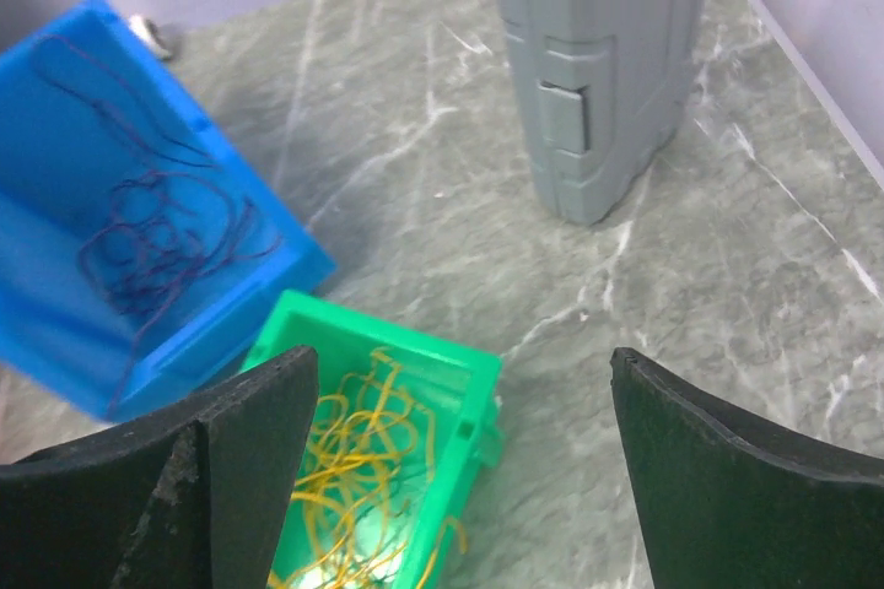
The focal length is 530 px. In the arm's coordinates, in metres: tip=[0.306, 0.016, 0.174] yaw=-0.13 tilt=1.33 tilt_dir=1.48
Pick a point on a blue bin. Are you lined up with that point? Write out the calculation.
Blue bin: at (41, 158)
Going straight down, the gripper lands at: (528, 454)
Offset right in the image ≈ -0.338 m
Offset up in the image ≈ 0.207 m
Image right, in the arm's axes = (cos(yaw), sin(yaw)) = (cos(-0.13), sin(-0.13)) = (0.992, -0.130)
Image up, in the arm's axes = (-sin(yaw), cos(yaw)) = (0.130, 0.992)
Move = offset right · image right + offset up · image up = -0.338 · (0.992, -0.130) + 0.207 · (0.130, 0.992) = (-0.308, 0.249) m
Goal = tip + move = (0.306, 0.016) + (-0.308, 0.249) = (-0.002, 0.265) m
Distance to move = √((-0.308)² + 0.249²) = 0.396 m
Lined up (within 0.02 m)? 0.396 ≥ 0.02, so no
